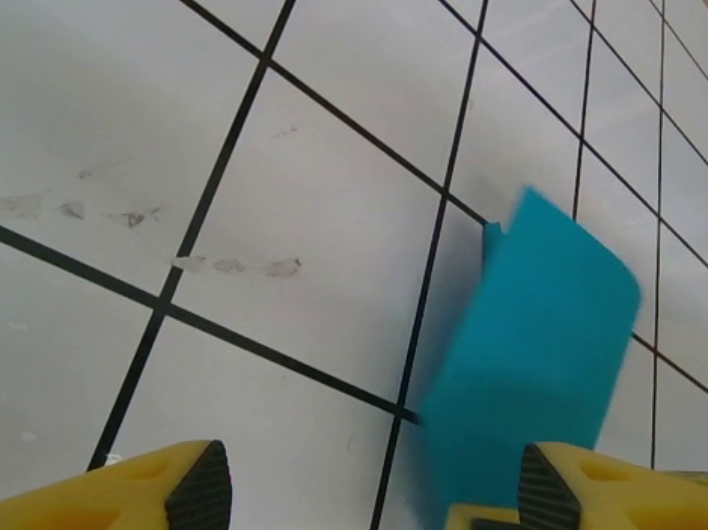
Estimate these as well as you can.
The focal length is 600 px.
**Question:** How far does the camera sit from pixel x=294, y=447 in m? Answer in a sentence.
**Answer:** The camera sees pixel x=294, y=447 at a depth of 0.197 m.

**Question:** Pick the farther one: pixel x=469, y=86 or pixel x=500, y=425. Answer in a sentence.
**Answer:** Comparing how far pixel x=469, y=86 and pixel x=500, y=425 are from the camera, the farther is pixel x=469, y=86.

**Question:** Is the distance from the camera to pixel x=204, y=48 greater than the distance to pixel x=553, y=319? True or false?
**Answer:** False

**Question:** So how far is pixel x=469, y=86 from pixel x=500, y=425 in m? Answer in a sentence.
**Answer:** The real-world distance between pixel x=469, y=86 and pixel x=500, y=425 is approximately 0.164 m.

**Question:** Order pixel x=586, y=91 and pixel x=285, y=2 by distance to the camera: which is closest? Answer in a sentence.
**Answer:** Looking at pixel x=586, y=91 and pixel x=285, y=2, the camera sits closer to pixel x=285, y=2.

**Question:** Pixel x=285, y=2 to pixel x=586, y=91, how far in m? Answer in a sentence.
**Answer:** Measured point to point, pixel x=285, y=2 and pixel x=586, y=91 are 0.229 m apart.

